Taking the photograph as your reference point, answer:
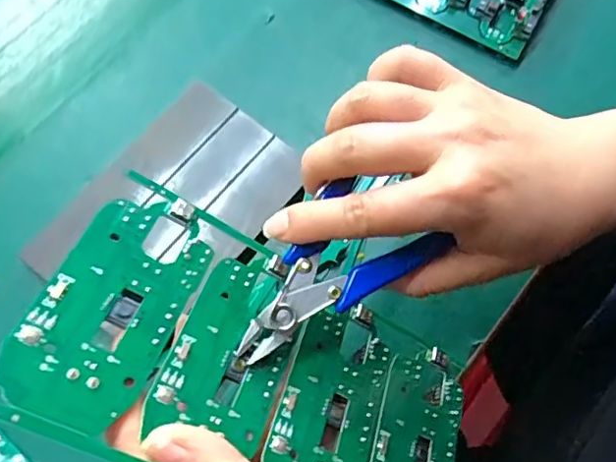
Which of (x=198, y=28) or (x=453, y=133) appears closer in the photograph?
(x=453, y=133)

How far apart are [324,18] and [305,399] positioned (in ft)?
0.869

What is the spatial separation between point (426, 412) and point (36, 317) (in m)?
0.171

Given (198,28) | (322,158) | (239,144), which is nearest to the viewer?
(322,158)

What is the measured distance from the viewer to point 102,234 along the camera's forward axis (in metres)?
0.235

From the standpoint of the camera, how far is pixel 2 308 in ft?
1.131

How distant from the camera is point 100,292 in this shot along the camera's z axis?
0.734 ft

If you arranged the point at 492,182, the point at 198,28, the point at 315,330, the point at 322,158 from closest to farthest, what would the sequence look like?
the point at 492,182
the point at 322,158
the point at 315,330
the point at 198,28

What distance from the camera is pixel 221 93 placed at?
1.232ft

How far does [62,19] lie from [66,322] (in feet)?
0.929

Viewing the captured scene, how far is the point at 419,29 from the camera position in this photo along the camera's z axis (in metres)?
0.379

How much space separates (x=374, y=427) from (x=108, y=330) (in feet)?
0.388

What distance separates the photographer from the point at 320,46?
1.280 ft

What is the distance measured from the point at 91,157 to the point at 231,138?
8.8cm

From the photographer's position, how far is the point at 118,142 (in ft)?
1.237

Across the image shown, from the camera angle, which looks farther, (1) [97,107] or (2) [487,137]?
(1) [97,107]

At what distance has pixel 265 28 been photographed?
1.306ft

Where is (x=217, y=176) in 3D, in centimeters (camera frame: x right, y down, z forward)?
(-5.2, -3.2, 35.3)

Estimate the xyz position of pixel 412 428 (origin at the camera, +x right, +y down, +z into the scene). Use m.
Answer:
(0.049, 0.093, 0.259)

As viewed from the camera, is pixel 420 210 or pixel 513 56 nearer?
pixel 420 210

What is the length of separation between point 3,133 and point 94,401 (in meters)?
0.249

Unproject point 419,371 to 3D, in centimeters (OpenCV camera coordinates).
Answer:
(5.6, 7.1, 27.8)

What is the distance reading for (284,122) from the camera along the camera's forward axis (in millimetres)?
373
